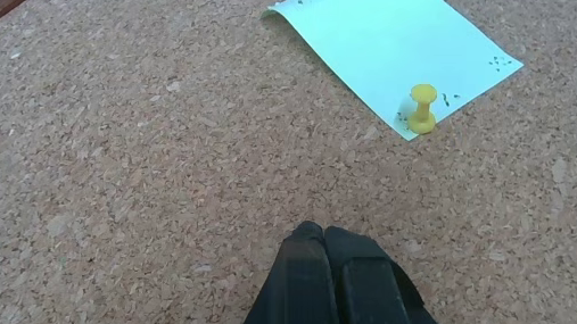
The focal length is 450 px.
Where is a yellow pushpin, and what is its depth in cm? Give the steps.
Position in the image: (422, 122)
Edge pixels: (421, 133), (423, 84)
Span in the image = sqrt((423 - 421)^2 + (133 - 84)^2) = 49 px
Real span: about 1.3 cm
Depth = focal length * real span / span in the image = 450 * 1.3 / 49 = 11.9 cm
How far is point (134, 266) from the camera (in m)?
0.106
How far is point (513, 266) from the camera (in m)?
0.103
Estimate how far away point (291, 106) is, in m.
0.132
